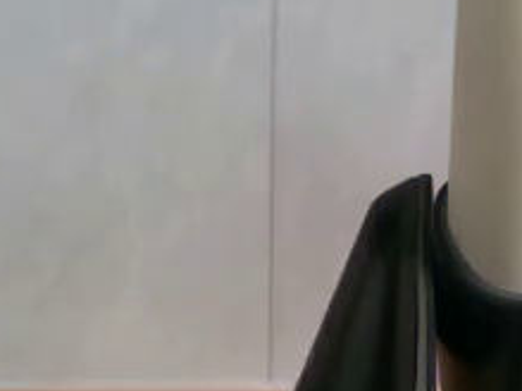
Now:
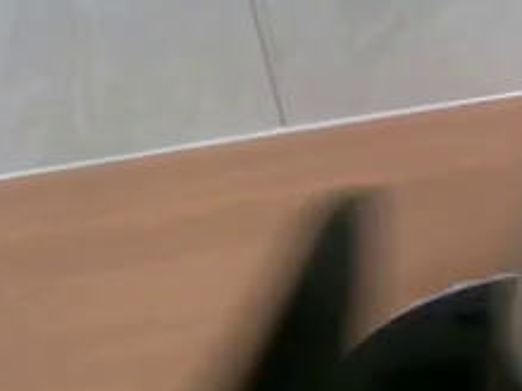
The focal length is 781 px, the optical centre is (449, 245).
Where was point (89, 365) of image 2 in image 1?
out of view
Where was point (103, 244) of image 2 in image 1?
out of view
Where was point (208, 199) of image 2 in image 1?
out of view
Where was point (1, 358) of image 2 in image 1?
out of view
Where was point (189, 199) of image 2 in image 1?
out of view
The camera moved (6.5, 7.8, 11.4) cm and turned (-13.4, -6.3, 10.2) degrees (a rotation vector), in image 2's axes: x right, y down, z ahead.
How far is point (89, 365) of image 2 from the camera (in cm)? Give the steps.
Same point in image 1: out of view, so can't triangulate
Depth by eye: about 47.7 cm
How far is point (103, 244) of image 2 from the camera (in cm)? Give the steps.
Same point in image 1: out of view, so can't triangulate
Depth by eye: about 57.2 cm
